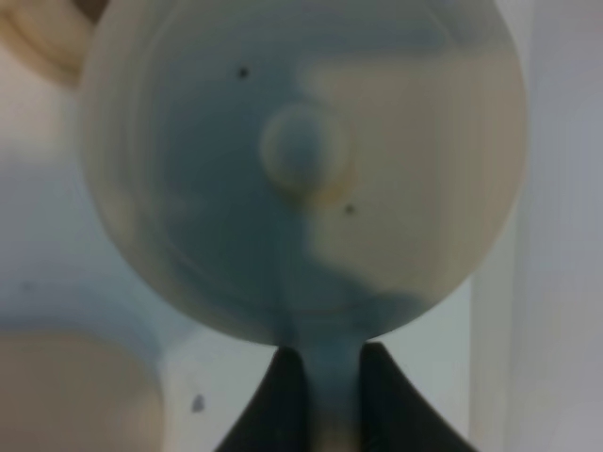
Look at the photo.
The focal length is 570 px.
Query: Estimate the distance from the camera to the point at (x=166, y=357).
Result: 21.5 cm
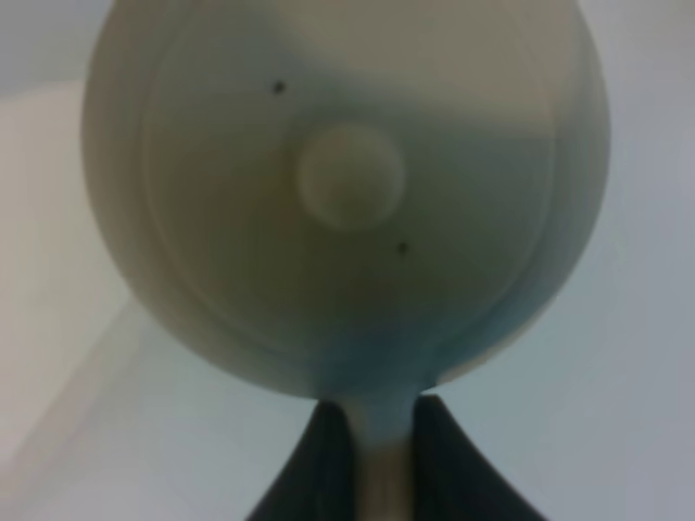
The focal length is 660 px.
Query: Estimate the distance from the camera to the point at (x=424, y=436).
Result: 10.0 cm
